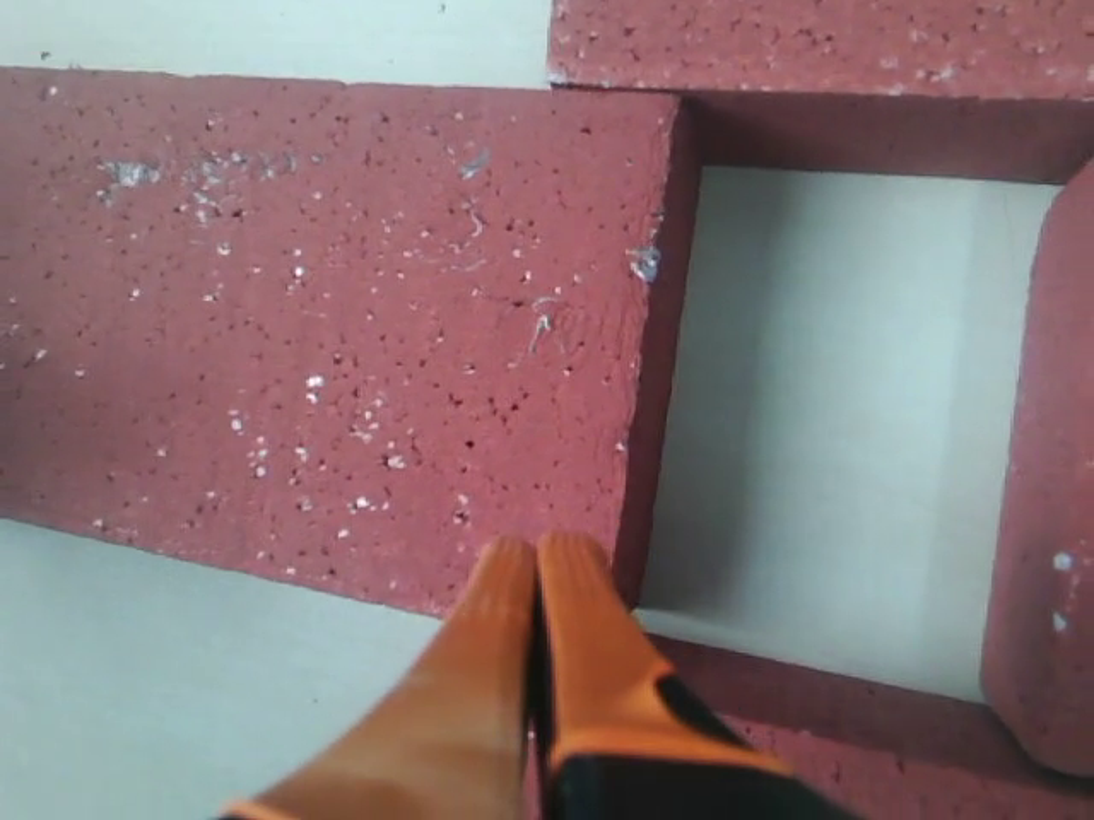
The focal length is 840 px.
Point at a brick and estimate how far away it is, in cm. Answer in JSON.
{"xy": [332, 332], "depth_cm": 20.0}
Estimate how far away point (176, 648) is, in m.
0.25
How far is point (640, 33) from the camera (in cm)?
18.3
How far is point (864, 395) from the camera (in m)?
0.20
